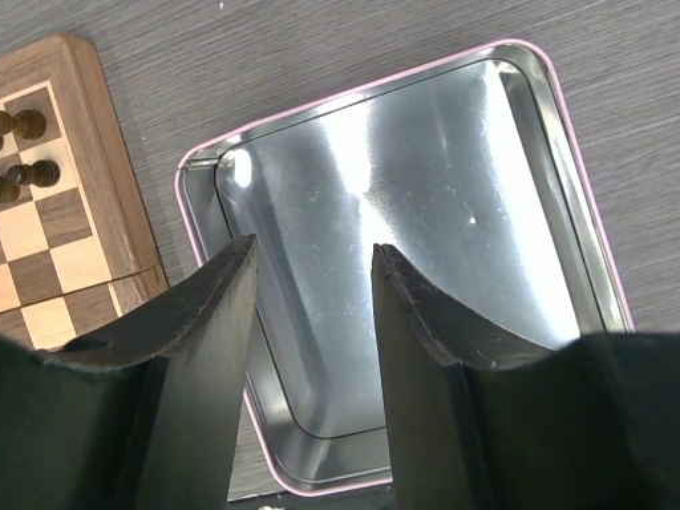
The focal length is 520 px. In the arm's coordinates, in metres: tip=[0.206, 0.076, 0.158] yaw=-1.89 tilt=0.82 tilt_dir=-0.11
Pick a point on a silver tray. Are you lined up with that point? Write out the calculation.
Silver tray: at (426, 205)
Where the gripper would land if lowered straight down: (373, 204)
Error right in the image ≈ 0.029 m
Error up in the image ≈ 0.001 m
Image right, in the arm's axes = (cos(yaw), sin(yaw)) = (cos(-1.89), sin(-1.89)) = (-0.314, -0.949)
Image up, in the arm's axes = (-sin(yaw), cos(yaw)) = (0.949, -0.314)
Move = error right · image right + error up · image up = 0.029 · (-0.314, -0.949) + 0.001 · (0.949, -0.314) = (-0.008, -0.028) m
Goal = tip + move = (0.206, 0.076) + (-0.008, -0.028) = (0.198, 0.048) m
Distance to move = √((-0.008)² + (-0.028)²) = 0.029 m
Lined up (within 0.02 m)? 0.029 ≥ 0.02, so no
